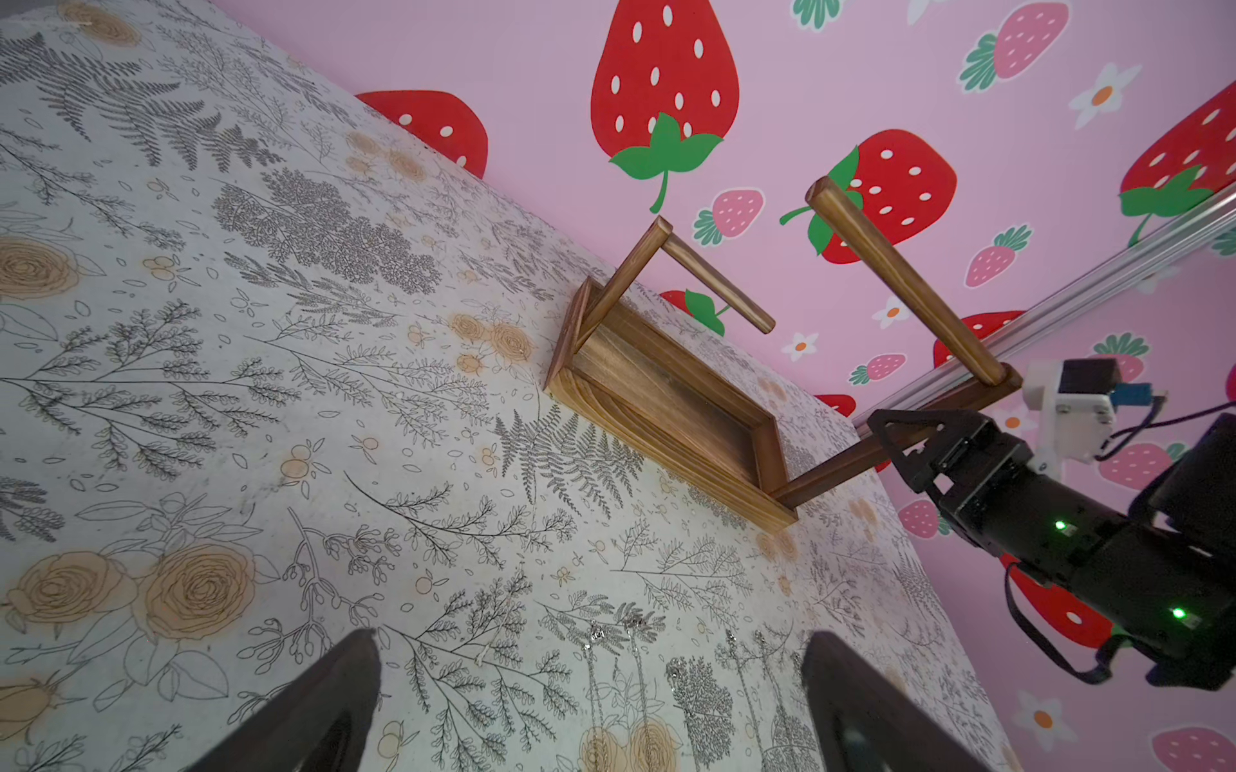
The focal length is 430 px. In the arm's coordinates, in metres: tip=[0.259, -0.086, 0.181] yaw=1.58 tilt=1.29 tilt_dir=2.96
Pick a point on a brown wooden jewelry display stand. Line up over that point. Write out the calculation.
Brown wooden jewelry display stand: at (624, 376)
Spot straight below the gripper: (396, 748)
Error right in the image ~ 0.133 m
Error up in the image ~ 0.300 m
Image right, in the arm's axes = (cos(yaw), sin(yaw)) = (cos(1.58), sin(1.58)) = (-0.009, 1.000)
Image up, in the arm's axes = (-sin(yaw), cos(yaw)) = (-1.000, -0.009)
Move = error right * image right + error up * image up = 0.133 * (-0.009, 1.000) + 0.300 * (-1.000, -0.009) = (-0.301, 0.130) m
Target = tip + move = (0.259, -0.086) + (-0.301, 0.130) = (-0.042, 0.044) m
Length of the move = sqrt((-0.301)**2 + 0.130**2) = 0.328 m
Already lined up (within 0.02 m)? 0.328 >= 0.02, so no
